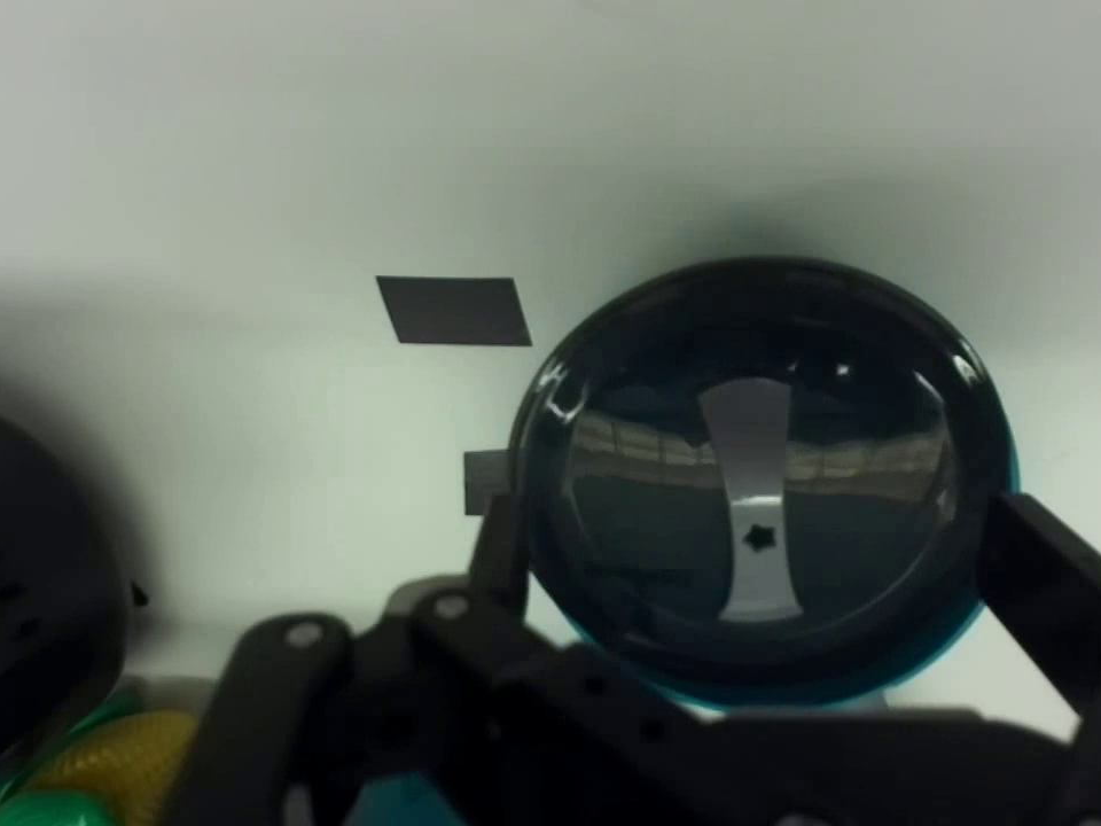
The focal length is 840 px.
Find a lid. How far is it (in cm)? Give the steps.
Location: (764, 439)
Opposite edges: (514, 484), (1010, 477)
Apparent span = √((1010 − 514)² + (484 − 477)²) = 496 px
Real span ≈ 10.9 cm
Distance from the camera = focal length × real span / apparent span = 840 × 10.9 / 496 = 18.5 cm
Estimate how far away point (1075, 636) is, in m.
0.130
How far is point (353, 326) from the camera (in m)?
0.225
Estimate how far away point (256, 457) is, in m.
0.241
